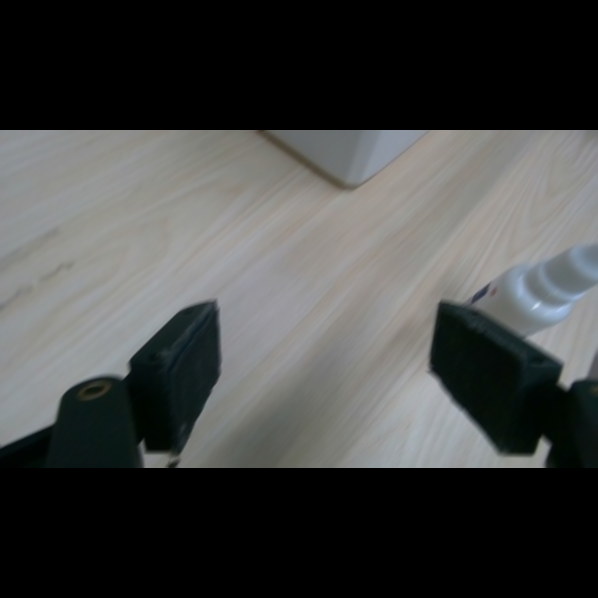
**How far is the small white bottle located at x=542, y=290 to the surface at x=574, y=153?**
9.6 inches.

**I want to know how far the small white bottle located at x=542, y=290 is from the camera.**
4.9 inches.

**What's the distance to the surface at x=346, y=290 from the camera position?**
7.3 inches.

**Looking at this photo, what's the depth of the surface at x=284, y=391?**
6.1 inches.

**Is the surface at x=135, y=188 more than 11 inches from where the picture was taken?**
No.

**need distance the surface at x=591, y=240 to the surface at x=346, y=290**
7.7 inches.

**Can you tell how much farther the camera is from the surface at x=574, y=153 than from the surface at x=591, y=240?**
1.9 inches.

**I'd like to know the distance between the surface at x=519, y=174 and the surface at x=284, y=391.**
10.3 inches.

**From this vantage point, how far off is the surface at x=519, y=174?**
9.9 inches.

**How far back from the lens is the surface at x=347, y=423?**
5.9 inches.

